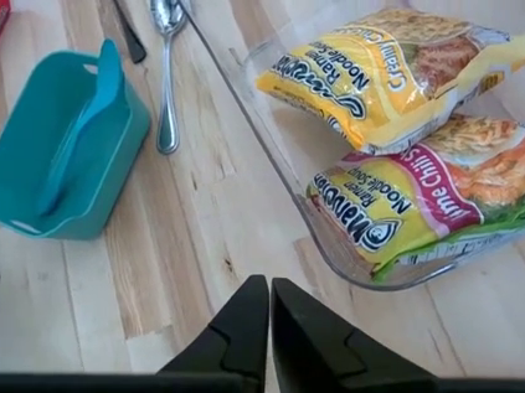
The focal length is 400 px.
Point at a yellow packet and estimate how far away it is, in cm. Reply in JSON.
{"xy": [399, 67], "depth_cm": 22.4}
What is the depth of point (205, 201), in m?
0.334
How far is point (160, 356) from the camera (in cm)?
31.4
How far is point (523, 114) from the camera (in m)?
0.272
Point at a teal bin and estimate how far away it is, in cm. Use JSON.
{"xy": [60, 87], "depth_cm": 36.7}
